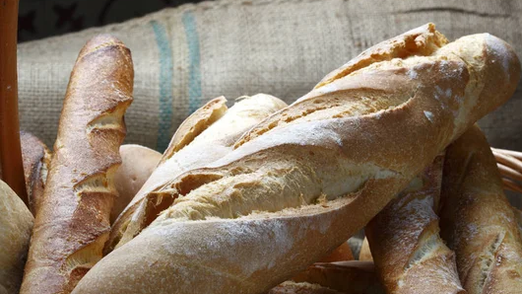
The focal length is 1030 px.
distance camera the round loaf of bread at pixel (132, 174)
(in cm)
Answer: approximately 87 cm
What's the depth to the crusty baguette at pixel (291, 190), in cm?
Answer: approximately 74 cm
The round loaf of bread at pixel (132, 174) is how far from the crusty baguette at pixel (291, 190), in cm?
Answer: approximately 19 cm
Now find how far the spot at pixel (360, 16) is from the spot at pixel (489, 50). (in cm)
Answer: approximately 46 cm
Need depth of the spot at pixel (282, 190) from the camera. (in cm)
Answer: approximately 73 cm
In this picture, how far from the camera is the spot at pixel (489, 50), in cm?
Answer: approximately 85 cm
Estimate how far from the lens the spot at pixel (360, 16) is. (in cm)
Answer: approximately 129 cm
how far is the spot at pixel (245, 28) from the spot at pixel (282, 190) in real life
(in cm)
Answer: approximately 59 cm
